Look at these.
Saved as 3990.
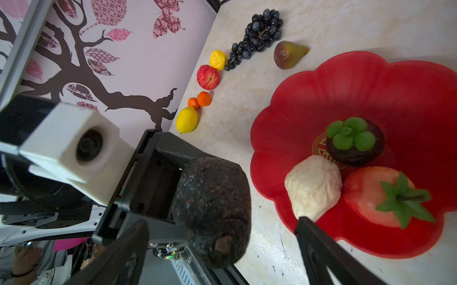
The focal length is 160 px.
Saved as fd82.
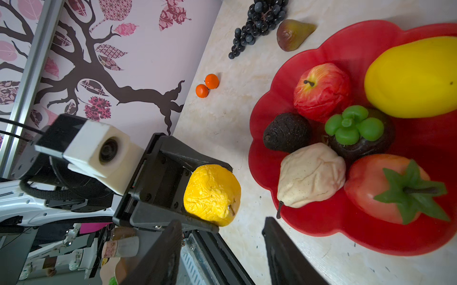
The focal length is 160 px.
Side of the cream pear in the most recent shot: right.
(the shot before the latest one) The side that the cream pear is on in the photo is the right.
